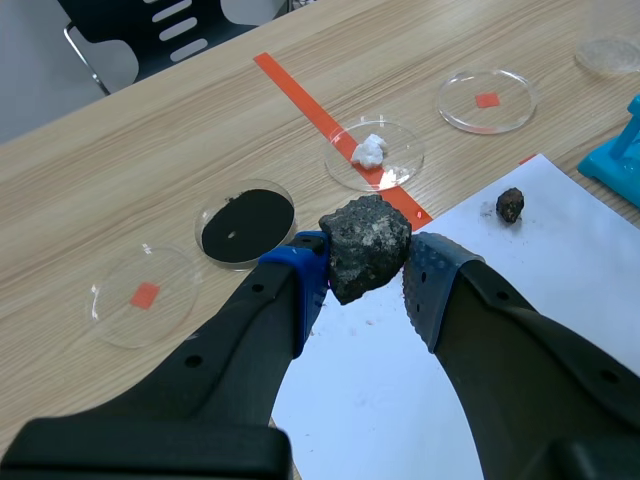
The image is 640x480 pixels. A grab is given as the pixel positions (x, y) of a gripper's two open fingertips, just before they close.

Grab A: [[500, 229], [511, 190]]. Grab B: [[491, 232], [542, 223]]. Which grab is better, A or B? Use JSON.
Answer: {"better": "A", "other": "slips"}

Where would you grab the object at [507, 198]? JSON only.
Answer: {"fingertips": [[485, 218], [531, 203]]}

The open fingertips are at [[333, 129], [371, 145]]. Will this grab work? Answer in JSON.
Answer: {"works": false, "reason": "finger_hits_object"}

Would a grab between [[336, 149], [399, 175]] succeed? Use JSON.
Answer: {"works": true}

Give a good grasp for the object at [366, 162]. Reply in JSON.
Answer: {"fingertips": [[349, 147], [394, 164]]}

